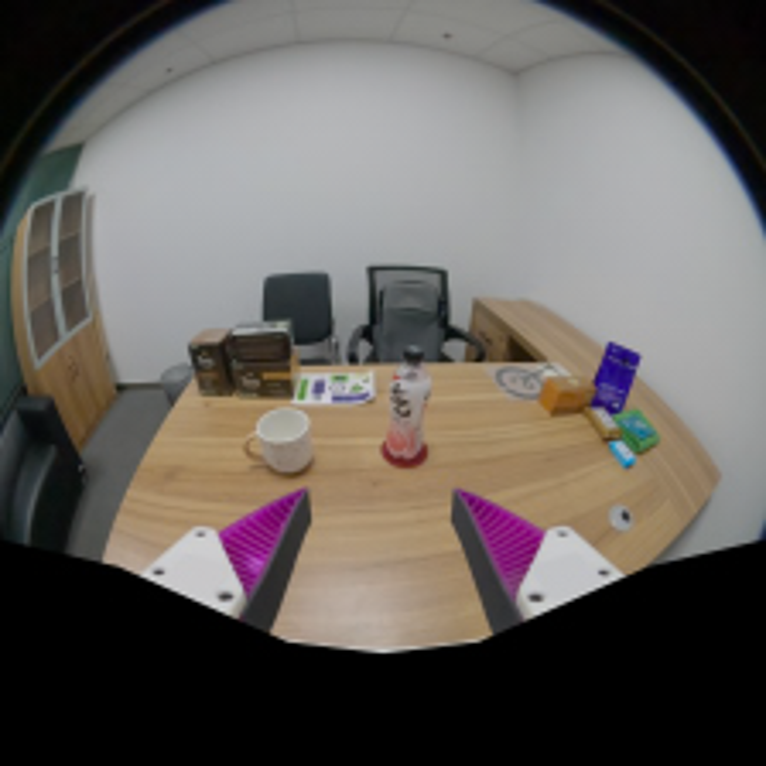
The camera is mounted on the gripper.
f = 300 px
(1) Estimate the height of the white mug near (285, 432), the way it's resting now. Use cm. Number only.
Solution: 9.1
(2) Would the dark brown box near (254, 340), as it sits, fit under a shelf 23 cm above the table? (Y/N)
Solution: Y.
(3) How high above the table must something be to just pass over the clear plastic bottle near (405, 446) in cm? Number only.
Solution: 20.6
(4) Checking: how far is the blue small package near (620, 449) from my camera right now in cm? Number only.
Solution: 52.5
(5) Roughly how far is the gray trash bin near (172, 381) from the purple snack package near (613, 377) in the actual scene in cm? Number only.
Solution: 223.6
